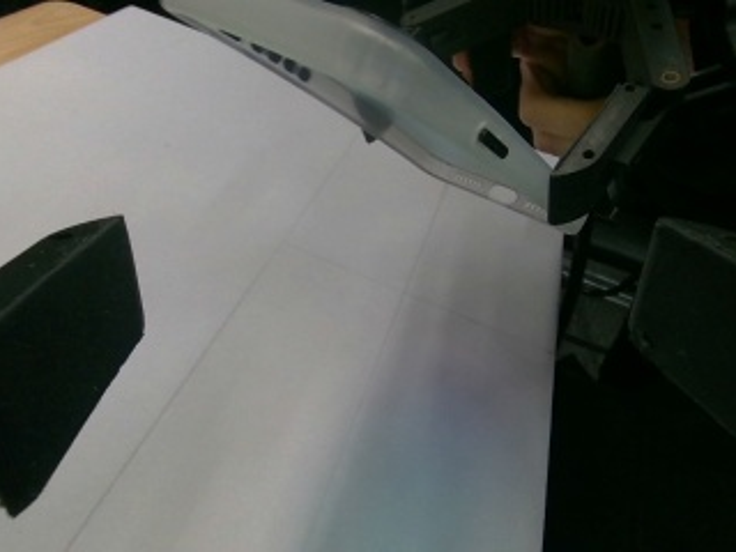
As far as I can tell, the midpoint at <385, 355> is 12.1 inches from the camera.
The distance from the camera to the case at <385, 79> is 3.4 inches.
distance from pixel <663, 24> to the case at <385, 79> is roughly 4.8 inches
In this image, pixel <17, 90> is behind pixel <663, 24> by roughly 9.6 inches.
Subtracting the depth of pixel <698, 288> from that of pixel <698, 507> gives 8.3 inches.
Between pixel <233, 205> and pixel <256, 392>, the lens is nearest to pixel <256, 392>.
Seen from the camera, pixel <716, 497> lies at a depth of 11.5 inches.
